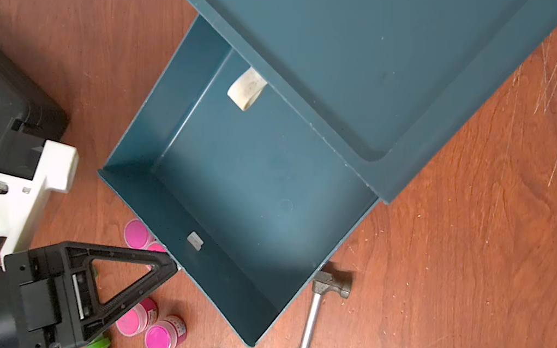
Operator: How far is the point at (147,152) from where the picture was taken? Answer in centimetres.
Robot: 35.7
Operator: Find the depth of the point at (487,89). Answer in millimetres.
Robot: 143
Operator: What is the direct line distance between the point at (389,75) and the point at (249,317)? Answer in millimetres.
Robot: 210
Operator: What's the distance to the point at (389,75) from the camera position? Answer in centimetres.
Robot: 15.3
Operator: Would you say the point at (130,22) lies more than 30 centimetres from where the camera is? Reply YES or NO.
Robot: YES.
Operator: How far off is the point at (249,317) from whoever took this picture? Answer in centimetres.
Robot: 28.8
